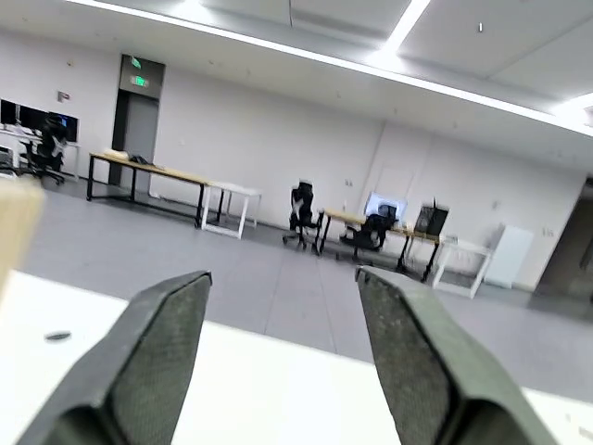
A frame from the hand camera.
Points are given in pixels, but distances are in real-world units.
**Question:** How long would a straight line from the point at (x=143, y=347) to the point at (x=405, y=386) be? Tell me briefly.
**Answer:** Straight line: 0.060 m.

**Question:** Check: the point at (x=405, y=386) nearer than 0.09 m to camera?
**Answer:** Yes.

**Question:** From where the camera is, is the point at (x=377, y=279) the more distant one compared to the point at (x=423, y=399)?
**Answer:** Yes.

**Question:** Need depth of the point at (x=196, y=308) from the camera. Tell me briefly.
**Answer:** About 0.089 m.

**Question:** Compared to the point at (x=143, y=347), how much farther from the lens is the point at (x=372, y=323)? Answer in a sentence.
**Answer:** The point at (x=372, y=323) is farther by 0.027 m.

**Question:** how far apart the point at (x=372, y=323) and the point at (x=423, y=399)
Tell me briefly.
**Answer:** Approximately 0.029 m.

**Question:** what is distance of the point at (x=444, y=325) to the camera
Answer in a sentence.
**Answer:** I'd say 0.062 m.

